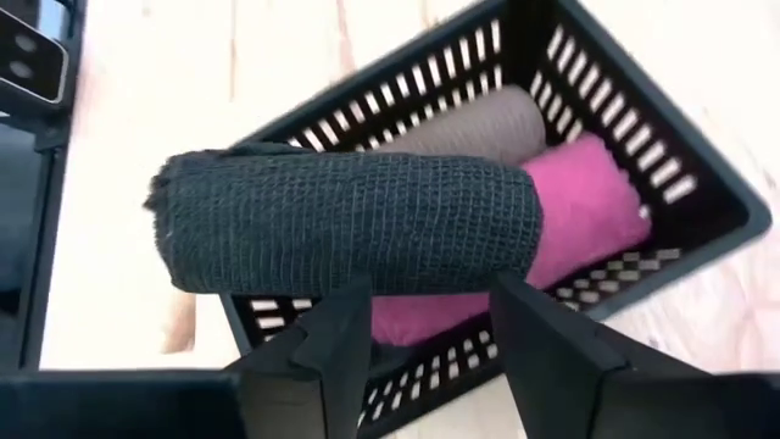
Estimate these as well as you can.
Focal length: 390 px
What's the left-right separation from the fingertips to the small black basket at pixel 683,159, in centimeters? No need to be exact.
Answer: 7 centimeters right.
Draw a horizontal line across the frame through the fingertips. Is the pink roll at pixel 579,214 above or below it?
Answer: In the frame, the pink roll at pixel 579,214 is above the fingertips.
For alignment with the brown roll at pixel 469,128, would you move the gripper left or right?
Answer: Right!
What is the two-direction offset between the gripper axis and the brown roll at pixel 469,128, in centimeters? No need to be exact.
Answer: The gripper should go 2 centimeters right and 4 centimeters up.
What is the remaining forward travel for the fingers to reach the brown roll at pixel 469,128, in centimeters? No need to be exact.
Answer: It's 5 centimeters.
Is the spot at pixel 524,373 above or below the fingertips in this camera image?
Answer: In the camera image, the spot at pixel 524,373 is below the fingertips.
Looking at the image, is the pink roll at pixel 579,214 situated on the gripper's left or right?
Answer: From what I can see, right.
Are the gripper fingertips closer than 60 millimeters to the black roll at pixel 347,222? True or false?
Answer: true
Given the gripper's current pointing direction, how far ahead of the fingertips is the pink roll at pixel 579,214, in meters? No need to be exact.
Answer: That'd be 0.02 meters.
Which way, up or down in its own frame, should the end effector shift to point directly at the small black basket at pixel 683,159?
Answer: It's up.
